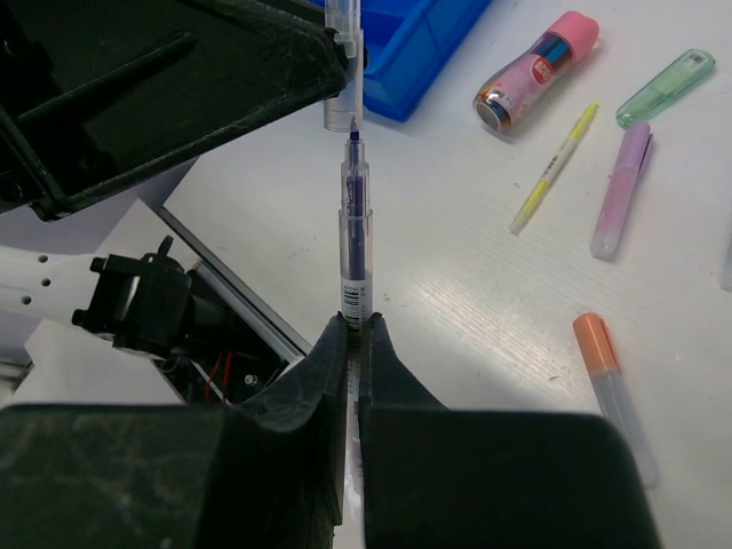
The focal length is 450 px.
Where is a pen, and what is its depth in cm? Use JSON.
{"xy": [575, 136], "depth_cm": 40.2}
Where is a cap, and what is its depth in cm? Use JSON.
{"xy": [590, 328], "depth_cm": 32.6}
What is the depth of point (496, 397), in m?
0.354
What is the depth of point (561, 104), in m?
0.424
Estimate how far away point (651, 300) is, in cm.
33.2
